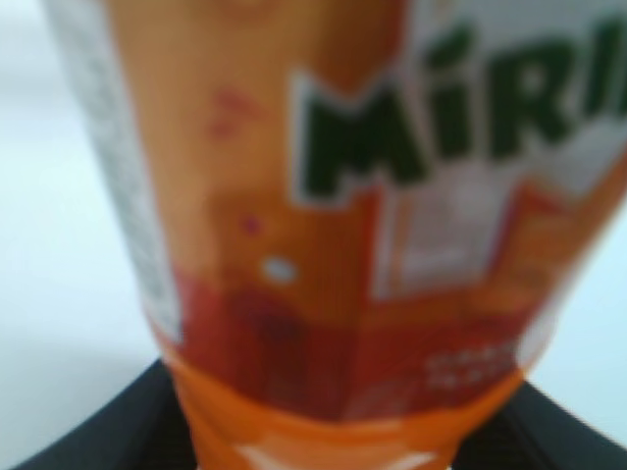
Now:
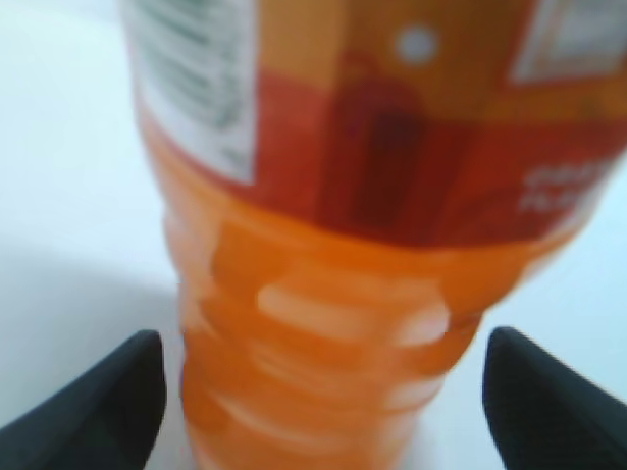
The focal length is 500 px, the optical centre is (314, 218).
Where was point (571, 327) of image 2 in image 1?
[556, 357]
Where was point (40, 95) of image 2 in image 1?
[7, 184]
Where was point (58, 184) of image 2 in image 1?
[25, 274]
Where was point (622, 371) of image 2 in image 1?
[615, 399]
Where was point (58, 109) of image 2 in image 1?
[24, 196]
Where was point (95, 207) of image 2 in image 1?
[61, 293]
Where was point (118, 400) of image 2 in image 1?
on the gripper
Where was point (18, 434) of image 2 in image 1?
on the gripper
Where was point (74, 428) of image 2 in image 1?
on the gripper
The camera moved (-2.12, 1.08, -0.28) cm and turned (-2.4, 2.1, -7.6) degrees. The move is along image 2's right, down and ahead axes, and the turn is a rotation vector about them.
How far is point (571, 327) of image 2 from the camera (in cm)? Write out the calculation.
Match in image 1: (556, 357)
Lens distortion: small
With the camera's turn undone = (556, 357) rotated by (2.4, -2.1, 7.6) degrees = (513, 361)
Parallax in x = 513 - 571 = -58 px
Pixels from centre = 513 - 314 = 199 px
Depth = (focal length * move right - pixels from centre * move ahead) / parallax = (500 * (-2.12) - 199 * (-0.28)) / (-58) = (-1060 - (-55.72)) / (-58) = -1004.28 / (-58) = 17.3 cm
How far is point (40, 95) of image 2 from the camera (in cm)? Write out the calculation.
Match in image 1: (7, 184)
Lens distortion: small
With the camera's turn undone = (7, 184) rotated by (2.4, -2.1, 7.6) degrees = (-12, 119)
Parallax in x = -12 - 40 = -52 px
Pixels from centre = -12 - 314 = -326 px
Depth = (focal length * move right - pixels from centre * move ahead) / parallax = (500 * (-2.12) - (-326) * (-0.28)) / (-52) = (-1060 - 91.28) / (-52) = -1151.28 / (-52) = 22.1 cm
